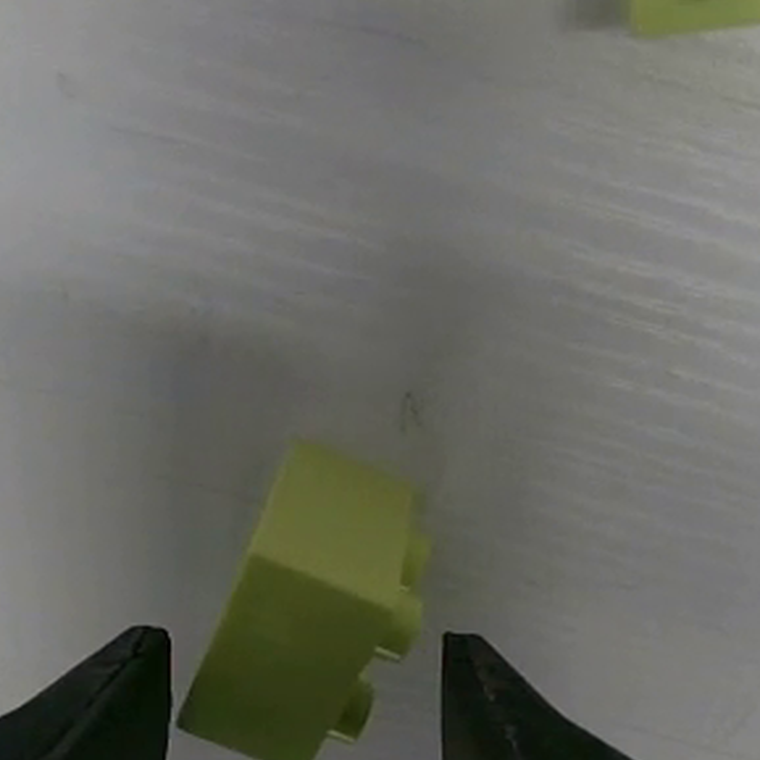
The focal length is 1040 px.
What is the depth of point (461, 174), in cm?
12.8
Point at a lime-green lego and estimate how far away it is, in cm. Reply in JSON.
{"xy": [324, 600], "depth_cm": 12.7}
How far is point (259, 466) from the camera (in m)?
0.153
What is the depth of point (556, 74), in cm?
12.1
